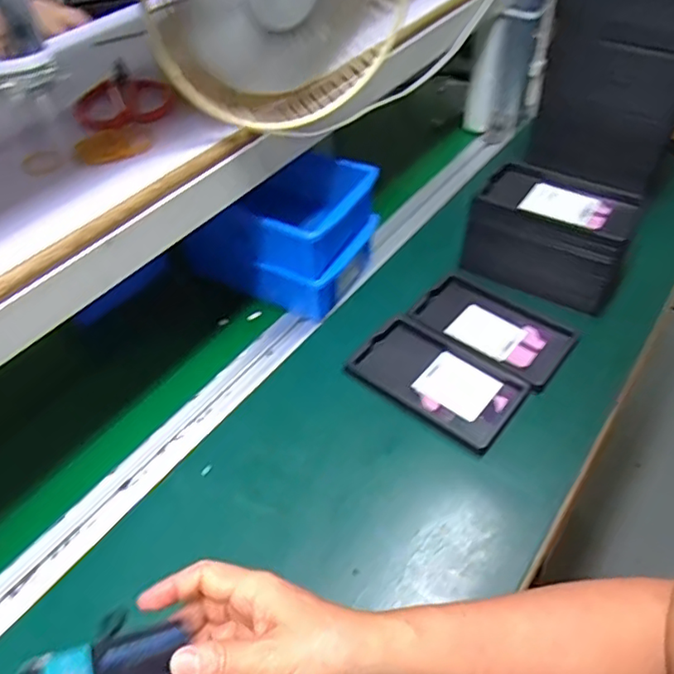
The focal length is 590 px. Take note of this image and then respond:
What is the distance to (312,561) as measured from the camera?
47.1cm

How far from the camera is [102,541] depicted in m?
0.51

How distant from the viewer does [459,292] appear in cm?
66.3

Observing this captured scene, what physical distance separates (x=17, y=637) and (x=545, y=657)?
381 mm

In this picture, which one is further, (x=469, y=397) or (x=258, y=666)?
(x=469, y=397)

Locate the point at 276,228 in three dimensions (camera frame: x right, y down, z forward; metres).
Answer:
(-0.059, -0.105, 0.568)

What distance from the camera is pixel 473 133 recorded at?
89.3cm

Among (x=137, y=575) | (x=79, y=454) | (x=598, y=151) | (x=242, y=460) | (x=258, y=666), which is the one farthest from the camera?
(x=598, y=151)

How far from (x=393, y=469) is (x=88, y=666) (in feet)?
0.93

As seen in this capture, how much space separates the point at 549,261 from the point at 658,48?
0.26 metres

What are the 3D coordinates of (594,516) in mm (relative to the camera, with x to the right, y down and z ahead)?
(578, 403, 1327)

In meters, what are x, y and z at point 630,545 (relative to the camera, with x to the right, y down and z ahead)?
(0.652, 0.462, 1.310)

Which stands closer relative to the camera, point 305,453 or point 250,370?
point 305,453

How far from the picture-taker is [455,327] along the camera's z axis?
61.3cm

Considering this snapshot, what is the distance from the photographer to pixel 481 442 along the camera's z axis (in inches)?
20.69

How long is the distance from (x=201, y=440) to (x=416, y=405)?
0.21 m

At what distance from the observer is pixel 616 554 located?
1323 mm

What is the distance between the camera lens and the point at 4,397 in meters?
0.64

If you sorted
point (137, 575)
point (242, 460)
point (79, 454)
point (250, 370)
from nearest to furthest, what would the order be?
1. point (137, 575)
2. point (242, 460)
3. point (250, 370)
4. point (79, 454)

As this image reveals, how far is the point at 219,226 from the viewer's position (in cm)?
61.1

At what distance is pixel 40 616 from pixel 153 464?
0.14 meters

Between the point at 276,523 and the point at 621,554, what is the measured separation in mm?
1125

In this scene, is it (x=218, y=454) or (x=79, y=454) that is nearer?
(x=218, y=454)
